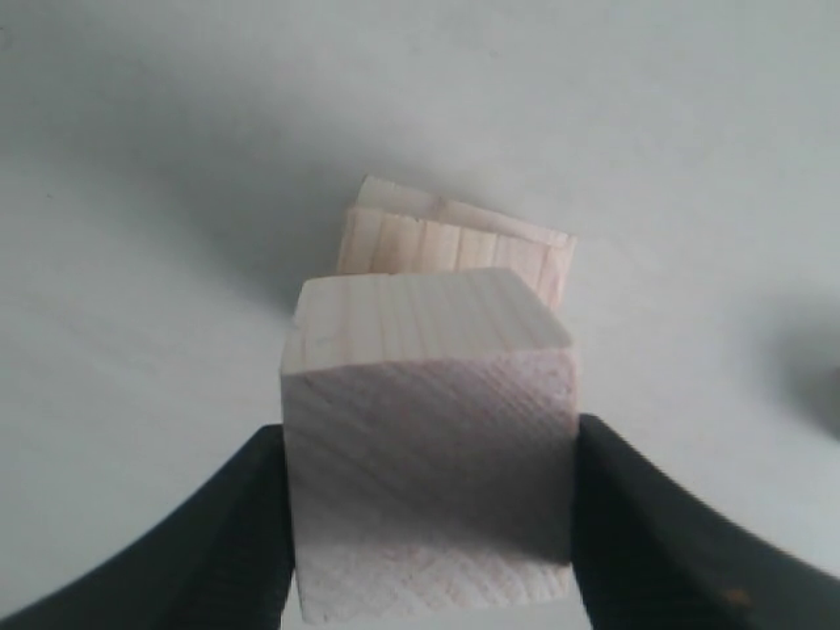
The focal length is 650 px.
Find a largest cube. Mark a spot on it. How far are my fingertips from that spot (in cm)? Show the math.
Where the fingertips would meet: pixel (426, 471), depth ≈ 12.0 cm
Largest cube: pixel (429, 416), depth ≈ 10.4 cm
Forward = object depth − fingertip depth = 10.4 − 12.0 = -1.6 cm
Right of the fingertips ≈ 0.0 cm
Down from the fingertips ≈ -1.3 cm
Total distance = √(forward² + right² + down²) = √((-1.6)² + 0.0² + (-1.3)²) = 2.1 cm
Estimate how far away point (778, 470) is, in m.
0.31
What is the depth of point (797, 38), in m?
0.29
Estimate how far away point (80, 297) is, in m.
0.33
